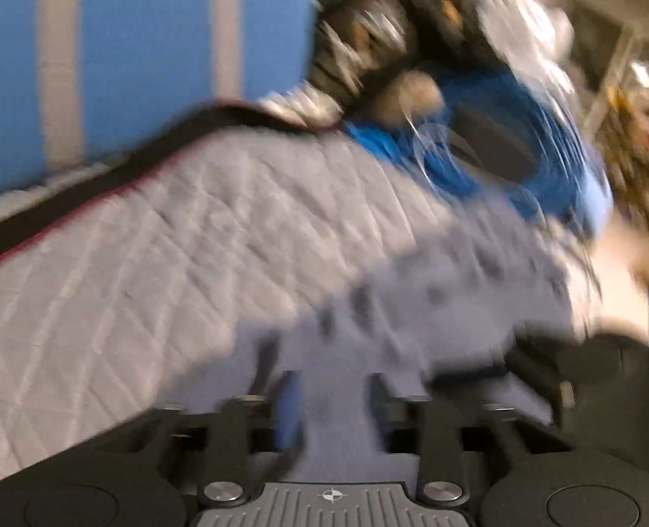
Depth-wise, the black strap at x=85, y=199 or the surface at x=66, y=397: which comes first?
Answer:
The surface at x=66, y=397 is nearer.
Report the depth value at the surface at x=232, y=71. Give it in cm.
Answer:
Estimated at 43.0 cm.
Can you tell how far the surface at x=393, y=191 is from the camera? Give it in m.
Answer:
Maybe 0.454 m.
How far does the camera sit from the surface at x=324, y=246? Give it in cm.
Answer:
32.5 cm, roughly.
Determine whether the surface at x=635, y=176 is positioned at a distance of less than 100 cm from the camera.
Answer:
No.
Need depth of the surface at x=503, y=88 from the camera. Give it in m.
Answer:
I'd say 0.526 m.
